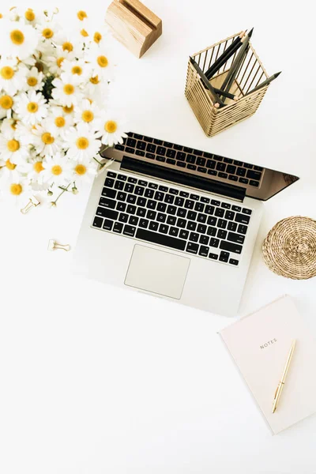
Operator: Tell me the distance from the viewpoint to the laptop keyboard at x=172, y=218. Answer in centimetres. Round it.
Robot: 98
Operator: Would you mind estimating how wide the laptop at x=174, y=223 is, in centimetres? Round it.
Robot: 28
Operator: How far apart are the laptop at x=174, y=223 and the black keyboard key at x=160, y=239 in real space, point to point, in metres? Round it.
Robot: 0.04
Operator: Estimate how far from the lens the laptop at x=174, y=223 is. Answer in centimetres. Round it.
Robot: 98
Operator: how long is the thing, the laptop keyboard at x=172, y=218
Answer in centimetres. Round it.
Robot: 26
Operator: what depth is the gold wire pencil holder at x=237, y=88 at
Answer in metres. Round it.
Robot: 0.93
